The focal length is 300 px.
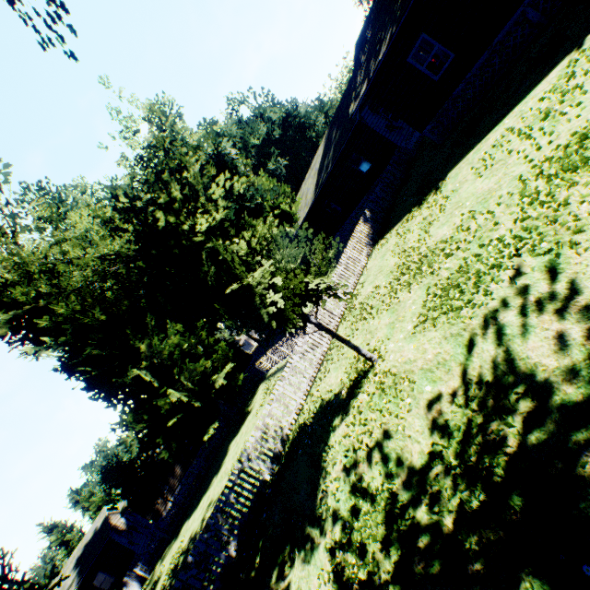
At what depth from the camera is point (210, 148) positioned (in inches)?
1111

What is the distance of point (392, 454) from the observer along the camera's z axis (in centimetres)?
546

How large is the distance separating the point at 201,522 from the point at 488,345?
18476 mm

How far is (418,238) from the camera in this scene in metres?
9.89

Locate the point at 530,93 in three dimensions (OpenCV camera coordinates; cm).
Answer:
(655, -560, 820)

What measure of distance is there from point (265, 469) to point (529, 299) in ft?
29.9

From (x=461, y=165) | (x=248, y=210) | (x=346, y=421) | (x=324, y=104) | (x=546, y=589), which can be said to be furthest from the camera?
(x=324, y=104)

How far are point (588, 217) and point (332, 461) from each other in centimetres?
650

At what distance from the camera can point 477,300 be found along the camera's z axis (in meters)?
5.19

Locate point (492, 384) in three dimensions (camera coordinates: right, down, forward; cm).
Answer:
(290, 132, 433)

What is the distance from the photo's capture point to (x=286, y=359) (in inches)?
833

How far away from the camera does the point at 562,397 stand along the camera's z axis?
3.31m

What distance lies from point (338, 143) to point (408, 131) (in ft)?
16.1

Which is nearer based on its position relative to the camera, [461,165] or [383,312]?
[383,312]

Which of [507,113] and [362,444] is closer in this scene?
[362,444]

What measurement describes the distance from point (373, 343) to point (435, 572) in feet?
17.3

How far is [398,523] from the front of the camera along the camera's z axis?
4383 mm

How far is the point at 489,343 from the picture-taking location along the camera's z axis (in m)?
4.63

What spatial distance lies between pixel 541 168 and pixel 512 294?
3.02 metres

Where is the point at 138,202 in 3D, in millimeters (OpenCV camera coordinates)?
(-11860, -7032, 22391)

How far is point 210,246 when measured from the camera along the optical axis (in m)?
6.11

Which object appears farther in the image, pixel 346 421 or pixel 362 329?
pixel 362 329

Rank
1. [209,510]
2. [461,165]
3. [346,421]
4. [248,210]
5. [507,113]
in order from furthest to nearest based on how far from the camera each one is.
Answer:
[248,210] → [209,510] → [461,165] → [507,113] → [346,421]
